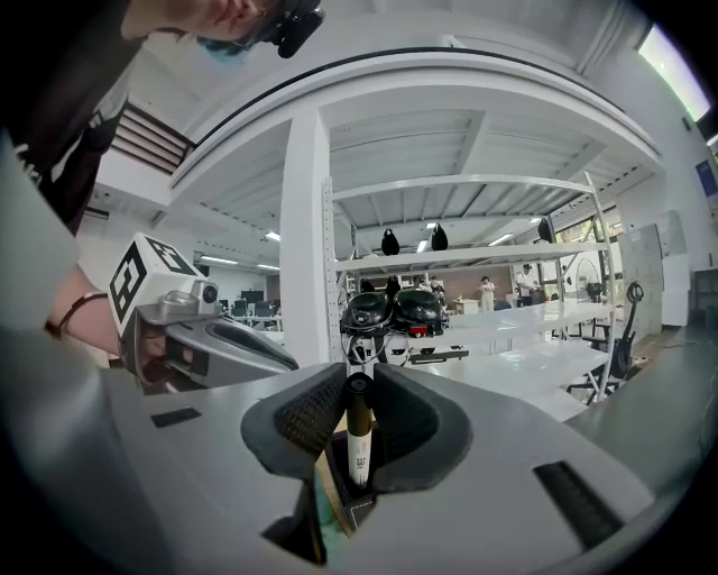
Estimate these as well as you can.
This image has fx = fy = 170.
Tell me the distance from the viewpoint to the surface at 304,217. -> about 0.860 m
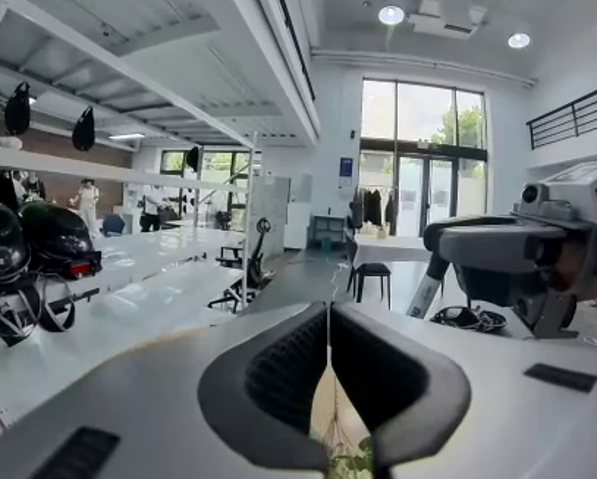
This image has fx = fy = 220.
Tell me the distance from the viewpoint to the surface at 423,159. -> about 4.663 m
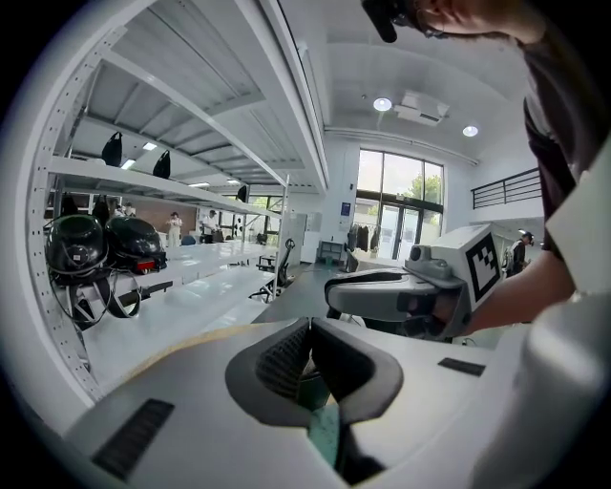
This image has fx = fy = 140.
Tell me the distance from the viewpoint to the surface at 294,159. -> about 3.060 m
